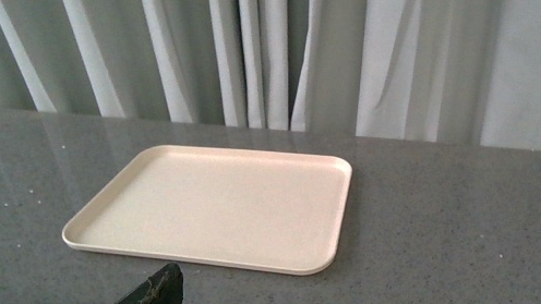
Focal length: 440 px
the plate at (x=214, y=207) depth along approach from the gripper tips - 36.3 centimeters
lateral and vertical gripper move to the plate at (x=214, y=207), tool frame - 14.6 centimeters to the left; 22.2 centimeters down
